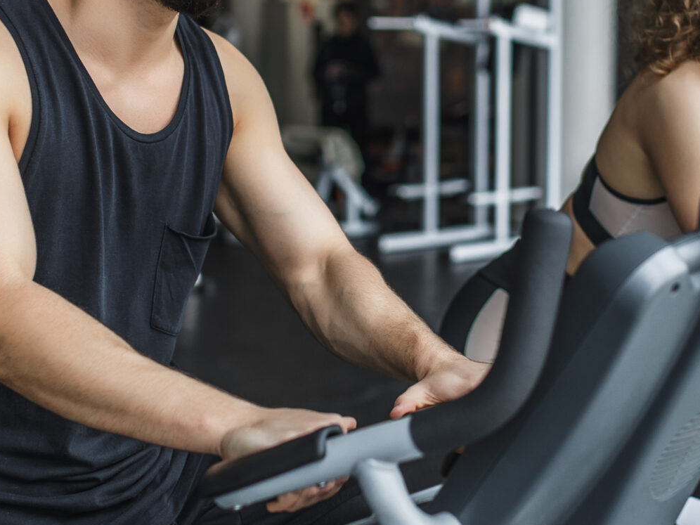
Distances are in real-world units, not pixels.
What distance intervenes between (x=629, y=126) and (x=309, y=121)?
9.05 metres

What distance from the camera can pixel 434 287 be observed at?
6.77 metres

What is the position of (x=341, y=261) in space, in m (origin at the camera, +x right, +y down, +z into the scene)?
(-0.01, 0.00, 1.62)

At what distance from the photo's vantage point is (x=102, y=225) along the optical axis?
4.91 ft

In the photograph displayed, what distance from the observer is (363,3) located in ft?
41.4

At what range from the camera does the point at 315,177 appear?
9219 millimetres

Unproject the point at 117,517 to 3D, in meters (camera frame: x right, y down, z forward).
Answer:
(-0.24, 0.27, 1.51)

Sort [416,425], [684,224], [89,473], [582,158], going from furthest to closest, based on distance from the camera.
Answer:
[582,158] > [684,224] > [89,473] > [416,425]

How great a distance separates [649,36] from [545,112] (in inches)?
250

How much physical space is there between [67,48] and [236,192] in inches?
11.7

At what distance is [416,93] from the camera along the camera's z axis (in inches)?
510

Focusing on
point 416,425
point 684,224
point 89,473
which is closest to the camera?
point 416,425

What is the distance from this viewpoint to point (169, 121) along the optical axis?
1574 millimetres

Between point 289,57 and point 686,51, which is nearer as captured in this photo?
point 686,51

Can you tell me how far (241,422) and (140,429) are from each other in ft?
0.43

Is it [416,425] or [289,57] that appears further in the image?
[289,57]

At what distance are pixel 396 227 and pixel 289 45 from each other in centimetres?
191

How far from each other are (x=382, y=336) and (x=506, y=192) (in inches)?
246

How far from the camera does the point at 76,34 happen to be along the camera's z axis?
1526 millimetres

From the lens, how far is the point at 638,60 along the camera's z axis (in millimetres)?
2083

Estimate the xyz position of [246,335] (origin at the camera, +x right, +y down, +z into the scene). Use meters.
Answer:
(-0.42, 0.30, 5.79)

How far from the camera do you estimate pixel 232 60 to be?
1.73 meters
